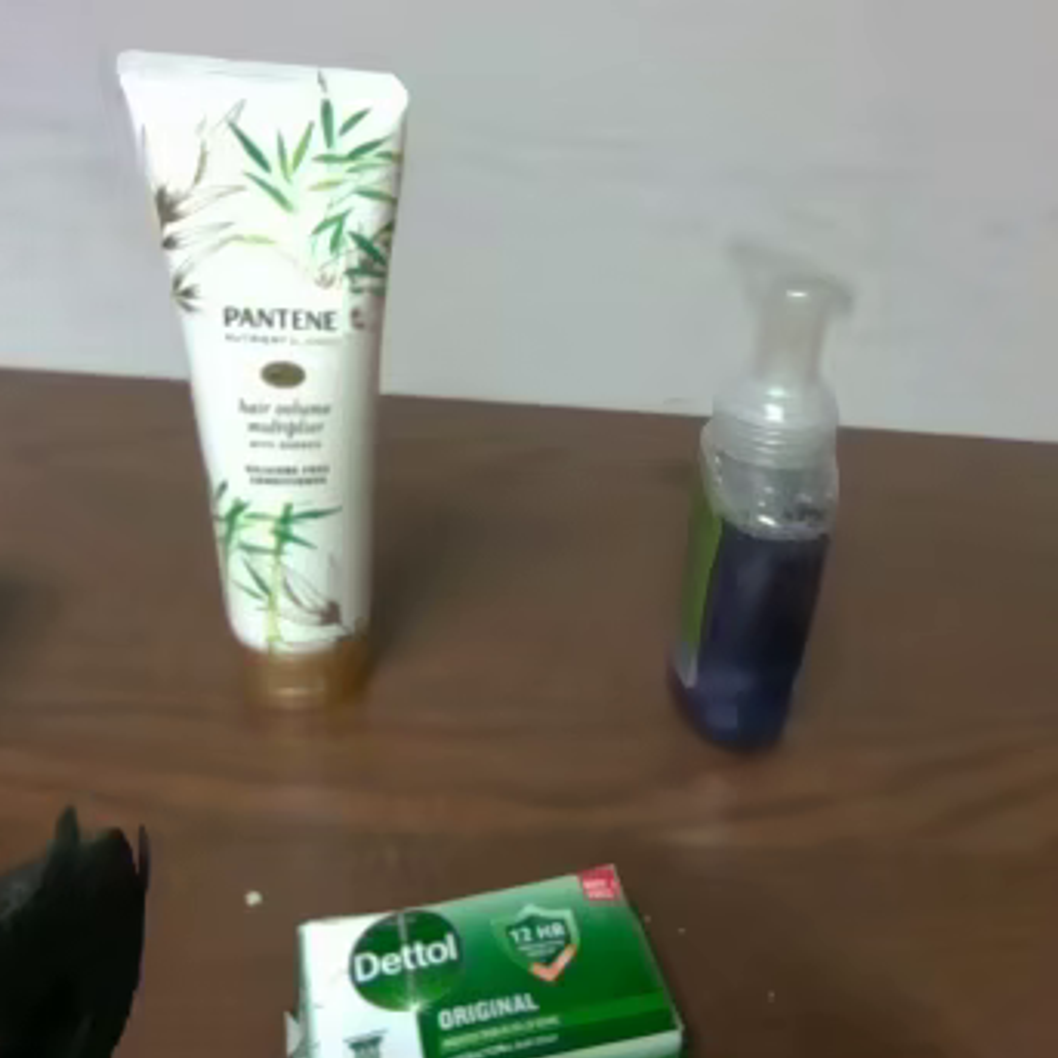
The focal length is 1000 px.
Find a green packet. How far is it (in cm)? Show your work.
Location: (485, 1000)
Edge pixels: (297, 1037), (658, 970)
Apparent size = sqrt((658 - 297)^2 + (1037 - 970)^2) = 367 px
True size: about 8.5 cm
Distance from the camera = focal length * true size / apparent size = 1000 * 8.5 / 367 = 23.2 cm
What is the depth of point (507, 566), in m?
0.451
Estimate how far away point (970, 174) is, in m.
0.557
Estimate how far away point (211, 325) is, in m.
0.292
